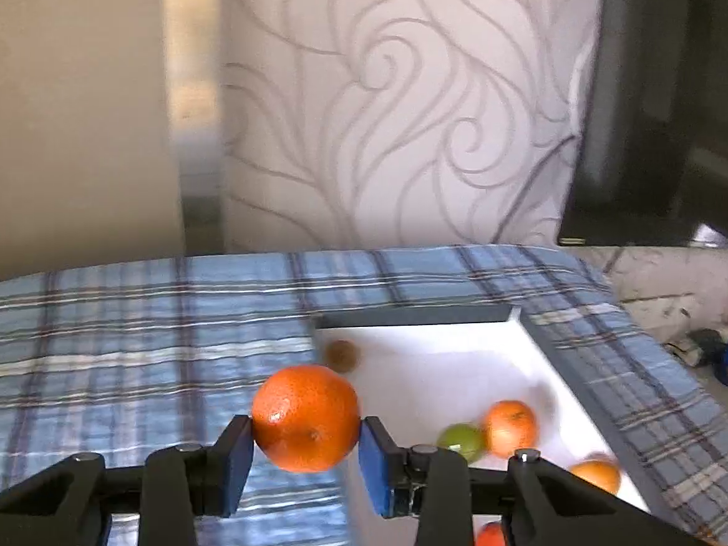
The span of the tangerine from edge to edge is 3 cm.
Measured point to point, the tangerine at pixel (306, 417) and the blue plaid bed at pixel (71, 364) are 27 cm apart.
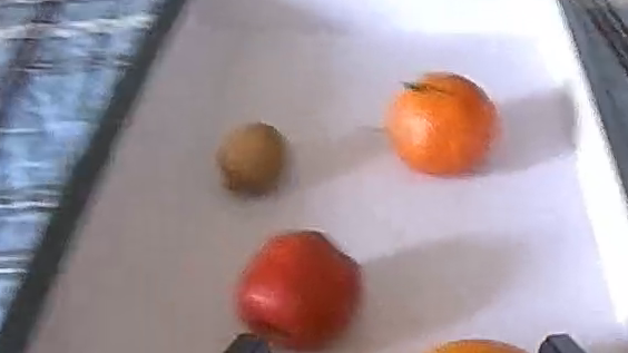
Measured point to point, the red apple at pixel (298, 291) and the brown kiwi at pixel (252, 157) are 8 cm apart.
